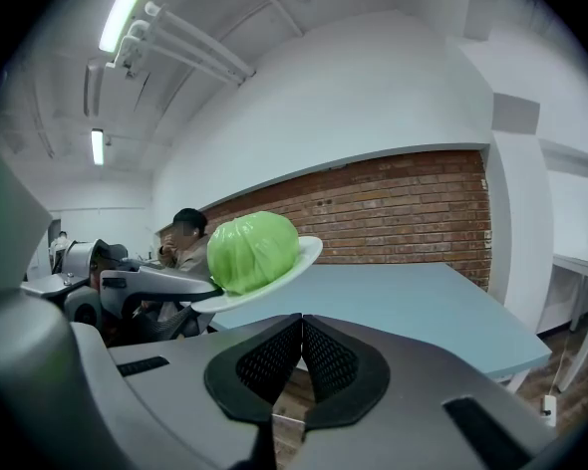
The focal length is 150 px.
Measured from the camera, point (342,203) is ninety-six centimetres away.
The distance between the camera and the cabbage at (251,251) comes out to ten centimetres.
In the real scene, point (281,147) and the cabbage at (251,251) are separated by one hundred twelve centimetres, point to point.
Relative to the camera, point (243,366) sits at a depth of five centimetres.
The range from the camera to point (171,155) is two hundred twenty-three centimetres.
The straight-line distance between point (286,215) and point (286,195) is sixteen centimetres.
